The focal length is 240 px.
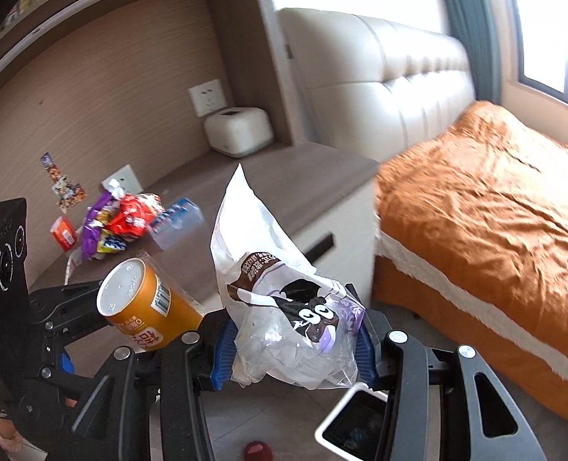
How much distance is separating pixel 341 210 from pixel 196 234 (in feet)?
0.752

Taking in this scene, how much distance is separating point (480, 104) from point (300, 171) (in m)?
1.673

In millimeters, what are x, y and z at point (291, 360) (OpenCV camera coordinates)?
(3, 55, 92)

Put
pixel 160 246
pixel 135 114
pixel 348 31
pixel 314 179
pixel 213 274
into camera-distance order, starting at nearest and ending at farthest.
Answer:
1. pixel 213 274
2. pixel 160 246
3. pixel 314 179
4. pixel 135 114
5. pixel 348 31

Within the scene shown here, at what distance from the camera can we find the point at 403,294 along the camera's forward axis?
0.748 metres

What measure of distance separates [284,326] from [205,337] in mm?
31

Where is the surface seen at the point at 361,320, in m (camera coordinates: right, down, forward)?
(0.032, 0.038, 0.092)

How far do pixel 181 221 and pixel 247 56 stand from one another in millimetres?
385

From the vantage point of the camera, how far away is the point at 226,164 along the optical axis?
1.667 feet

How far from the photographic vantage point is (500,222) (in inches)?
20.38

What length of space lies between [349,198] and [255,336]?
1.070 feet

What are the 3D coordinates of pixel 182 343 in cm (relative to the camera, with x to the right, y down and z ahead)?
(-3.6, 3.9, 7.3)

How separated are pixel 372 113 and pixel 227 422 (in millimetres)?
1241

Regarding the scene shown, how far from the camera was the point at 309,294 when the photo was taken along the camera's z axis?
0.106m

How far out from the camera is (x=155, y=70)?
421mm

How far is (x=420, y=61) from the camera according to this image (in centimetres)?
71.4

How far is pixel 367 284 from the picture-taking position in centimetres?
60.9

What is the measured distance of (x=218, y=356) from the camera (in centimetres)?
7.2

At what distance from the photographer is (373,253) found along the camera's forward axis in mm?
541

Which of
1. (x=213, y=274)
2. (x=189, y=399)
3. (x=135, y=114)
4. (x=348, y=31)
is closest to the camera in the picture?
(x=189, y=399)

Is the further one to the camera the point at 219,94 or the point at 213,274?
the point at 219,94

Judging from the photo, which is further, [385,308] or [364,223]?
[385,308]

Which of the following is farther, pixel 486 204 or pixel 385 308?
pixel 385 308
